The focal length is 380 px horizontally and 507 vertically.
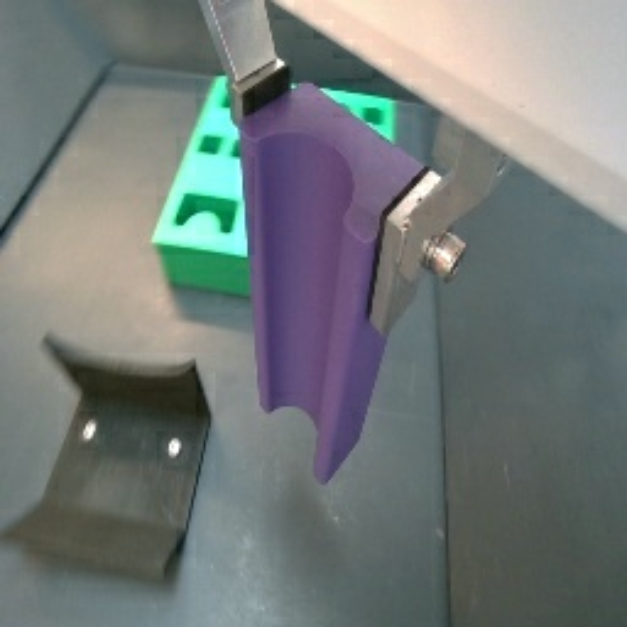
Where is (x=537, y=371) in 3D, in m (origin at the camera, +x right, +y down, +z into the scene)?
(0.178, 0.033, 0.292)

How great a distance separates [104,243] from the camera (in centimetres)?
43.2

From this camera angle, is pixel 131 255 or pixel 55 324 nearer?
pixel 55 324

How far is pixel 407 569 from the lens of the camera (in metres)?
0.294

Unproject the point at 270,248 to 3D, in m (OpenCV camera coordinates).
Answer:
(-0.015, -0.020, 0.157)

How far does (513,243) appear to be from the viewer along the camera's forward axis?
0.352m

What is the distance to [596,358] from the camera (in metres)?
0.264

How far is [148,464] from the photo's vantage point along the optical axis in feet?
1.043

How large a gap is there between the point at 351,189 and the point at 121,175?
17.75 inches

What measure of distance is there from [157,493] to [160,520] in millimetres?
16

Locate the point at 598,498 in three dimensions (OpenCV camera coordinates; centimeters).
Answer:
(18.1, 8.6, 23.4)

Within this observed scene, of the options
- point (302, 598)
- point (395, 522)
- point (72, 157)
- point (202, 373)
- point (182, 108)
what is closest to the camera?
point (302, 598)

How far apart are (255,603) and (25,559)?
7.05 inches

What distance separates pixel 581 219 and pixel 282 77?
292 mm

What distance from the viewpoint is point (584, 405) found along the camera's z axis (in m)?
0.259

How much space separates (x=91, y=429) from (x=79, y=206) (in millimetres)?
236

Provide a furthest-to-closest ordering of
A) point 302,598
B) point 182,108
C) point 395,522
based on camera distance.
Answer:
point 182,108 → point 395,522 → point 302,598

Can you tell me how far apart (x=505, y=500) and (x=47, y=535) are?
1.081 feet

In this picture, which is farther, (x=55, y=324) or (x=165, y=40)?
(x=165, y=40)

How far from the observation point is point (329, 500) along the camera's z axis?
315 millimetres

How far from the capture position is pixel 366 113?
0.480 meters

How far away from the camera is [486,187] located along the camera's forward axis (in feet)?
0.311

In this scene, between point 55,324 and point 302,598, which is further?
point 55,324
